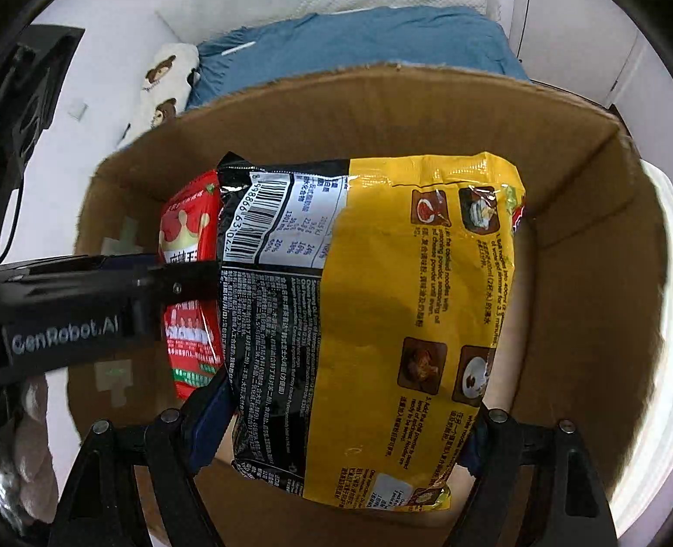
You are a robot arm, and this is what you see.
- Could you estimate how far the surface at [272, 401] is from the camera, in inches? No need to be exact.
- roughly 3 inches
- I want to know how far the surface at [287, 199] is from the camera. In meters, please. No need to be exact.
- roughly 0.08 meters
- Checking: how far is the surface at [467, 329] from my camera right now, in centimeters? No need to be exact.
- roughly 6 centimeters
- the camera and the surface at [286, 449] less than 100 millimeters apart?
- yes
